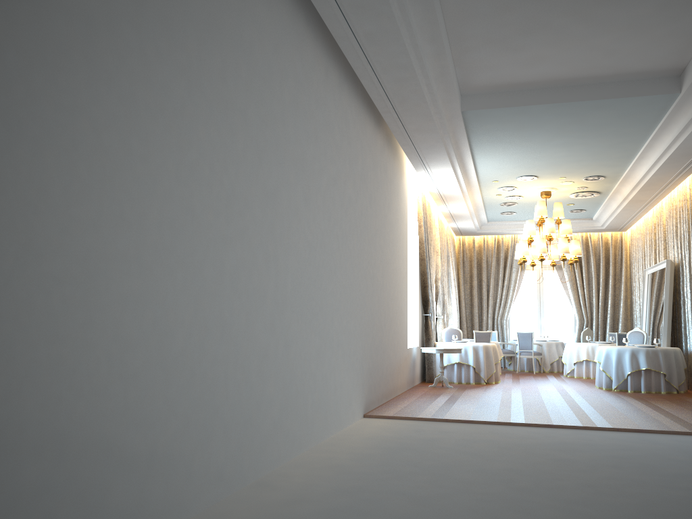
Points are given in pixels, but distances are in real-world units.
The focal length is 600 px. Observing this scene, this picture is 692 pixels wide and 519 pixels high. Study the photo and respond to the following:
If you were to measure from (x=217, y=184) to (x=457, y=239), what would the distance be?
15567 mm

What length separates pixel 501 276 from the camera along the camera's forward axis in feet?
60.5

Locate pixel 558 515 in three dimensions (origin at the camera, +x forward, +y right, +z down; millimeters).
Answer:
(3804, 1349, 1628)

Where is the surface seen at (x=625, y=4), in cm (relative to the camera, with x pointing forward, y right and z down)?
(632, 295, -269)

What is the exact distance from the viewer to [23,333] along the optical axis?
2441 mm

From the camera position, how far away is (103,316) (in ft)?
9.57

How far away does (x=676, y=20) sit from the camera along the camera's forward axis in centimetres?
663

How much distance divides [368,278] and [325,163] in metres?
2.31

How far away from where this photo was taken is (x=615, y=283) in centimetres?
1776

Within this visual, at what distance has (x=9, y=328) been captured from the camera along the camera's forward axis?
2.37 metres

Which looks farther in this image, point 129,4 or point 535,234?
point 535,234

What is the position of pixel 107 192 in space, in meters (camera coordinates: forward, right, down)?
(2.96, -1.18, -0.33)

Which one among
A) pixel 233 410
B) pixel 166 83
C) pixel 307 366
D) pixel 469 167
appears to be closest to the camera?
pixel 166 83

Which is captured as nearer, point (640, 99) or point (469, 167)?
point (640, 99)

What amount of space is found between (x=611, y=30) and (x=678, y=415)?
5144 millimetres

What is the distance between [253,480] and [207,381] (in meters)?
1.11

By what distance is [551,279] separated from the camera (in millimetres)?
24608

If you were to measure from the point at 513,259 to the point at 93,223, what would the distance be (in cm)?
1679

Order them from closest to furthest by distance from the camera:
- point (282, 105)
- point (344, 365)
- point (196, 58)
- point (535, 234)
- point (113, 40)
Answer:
point (113, 40)
point (196, 58)
point (282, 105)
point (344, 365)
point (535, 234)

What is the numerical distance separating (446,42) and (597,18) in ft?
5.41

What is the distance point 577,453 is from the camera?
5741mm

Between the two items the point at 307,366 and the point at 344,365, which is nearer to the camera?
the point at 307,366

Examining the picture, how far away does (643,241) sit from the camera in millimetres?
15752
